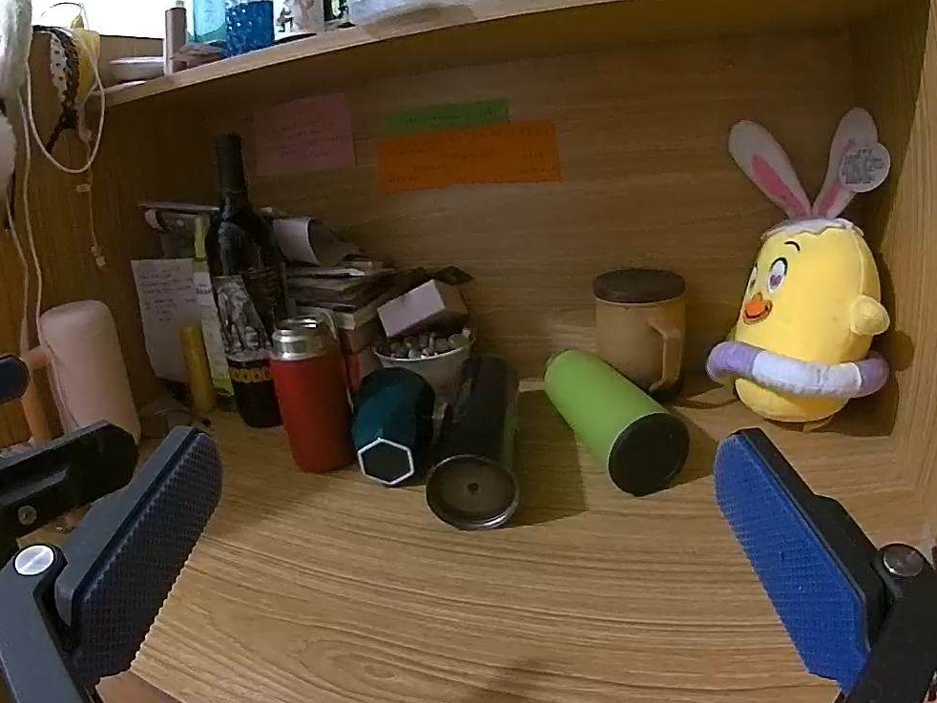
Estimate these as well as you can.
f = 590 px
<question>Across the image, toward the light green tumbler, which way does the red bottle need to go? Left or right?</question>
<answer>right</answer>
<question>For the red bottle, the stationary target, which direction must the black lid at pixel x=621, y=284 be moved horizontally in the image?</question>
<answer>left</answer>
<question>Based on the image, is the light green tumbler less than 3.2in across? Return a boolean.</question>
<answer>true</answer>
